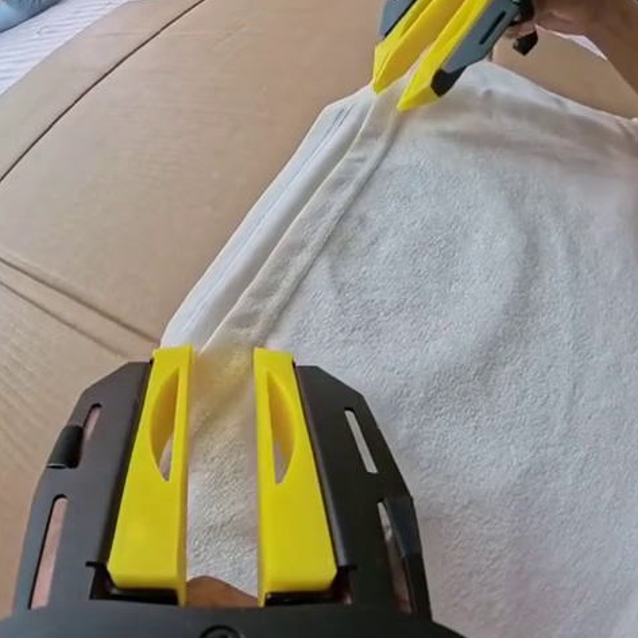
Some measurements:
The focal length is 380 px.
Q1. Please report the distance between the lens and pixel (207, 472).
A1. About 252 mm

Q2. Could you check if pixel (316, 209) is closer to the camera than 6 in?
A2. No

